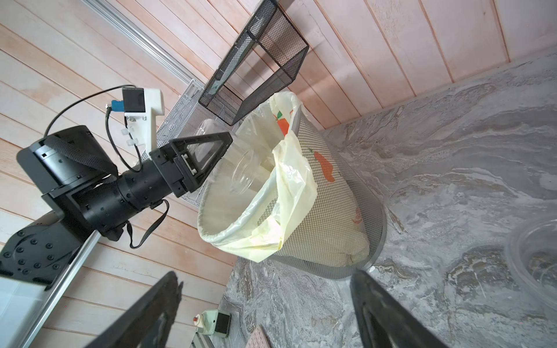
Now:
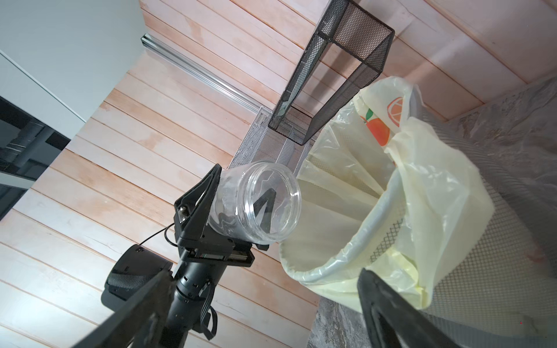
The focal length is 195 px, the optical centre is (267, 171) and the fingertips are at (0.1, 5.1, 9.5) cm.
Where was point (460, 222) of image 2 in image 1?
[300, 200]
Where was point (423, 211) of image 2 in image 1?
[285, 193]
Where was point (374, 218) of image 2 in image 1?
[260, 196]
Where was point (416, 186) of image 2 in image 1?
[283, 178]
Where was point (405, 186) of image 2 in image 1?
[277, 177]
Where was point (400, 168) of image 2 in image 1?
[276, 166]
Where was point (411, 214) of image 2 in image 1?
[279, 195]
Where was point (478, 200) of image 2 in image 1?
[310, 188]
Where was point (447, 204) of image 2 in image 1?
[297, 190]
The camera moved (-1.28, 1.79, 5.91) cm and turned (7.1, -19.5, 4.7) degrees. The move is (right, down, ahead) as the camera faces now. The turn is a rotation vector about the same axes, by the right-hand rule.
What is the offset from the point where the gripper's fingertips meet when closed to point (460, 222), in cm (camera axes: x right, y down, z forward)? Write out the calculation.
Same point in image 1: (300, 200)
Lens distortion: small
With the camera's turn undone = (300, 200) rotated by (-7.1, 19.5, -4.7) degrees = (382, 225)
Disparity in x = 382 - 460 = -78 px
Pixels from centre = 382 - 267 = 115 px
Depth = (focal length * move right - pixels from centre * move ahead) / disparity = (195 * (-1.28) - 115 * 5.91) / (-78) = (-249.6 - 679.65) / (-78) = -929.25 / (-78) = 11.9 cm
Right of the camera ≈ 11.9 cm
Down from the camera ≈ 2.9 cm
From the fingertips = (right, down, depth) - fingertips = (11.9, 2.9, 11.9) - (0.1, 5.1, 9.5) = (11.8, -2.2, 2.4) cm
If I closed now, would that point be between the fingertips? no
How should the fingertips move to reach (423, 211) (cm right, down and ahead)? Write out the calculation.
Same point in image 1: (285, 193)
Lens distortion: small
With the camera's turn undone = (285, 193) rotated by (-7.1, 19.5, -4.7) degrees = (361, 217)
Disparity in x = 361 - 423 = -62 px
Pixels from centre = 361 - 267 = 94 px
Depth = (focal length * move right - pixels from centre * move ahead) / disparity = (195 * (-1.28) - 94 * 5.91) / (-62) = (-249.6 - 555.54) / (-62) = -805.14 / (-62) = 13.0 cm
Right of the camera ≈ 10.5 cm
Down from the camera ≈ 2.5 cm
From the fingertips = (right, down, depth) - fingertips = (10.5, 2.5, 13.0) - (0.1, 5.1, 9.5) = (10.4, -2.6, 3.5) cm
If I closed now, would that point be between the fingertips? no
